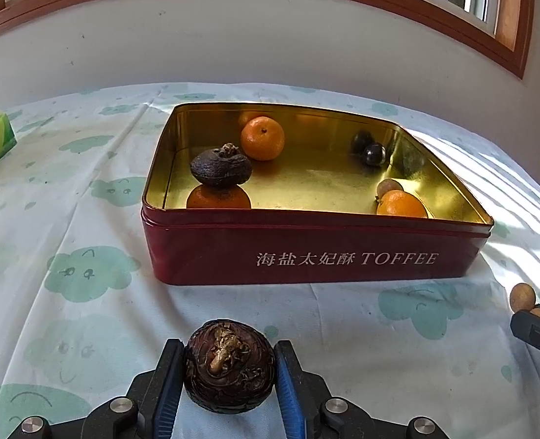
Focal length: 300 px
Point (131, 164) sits 264 millimetres from the camera.
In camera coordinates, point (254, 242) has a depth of 150 millimetres.
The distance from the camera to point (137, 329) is 135 millimetres.
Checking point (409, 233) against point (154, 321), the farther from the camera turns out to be point (409, 233).
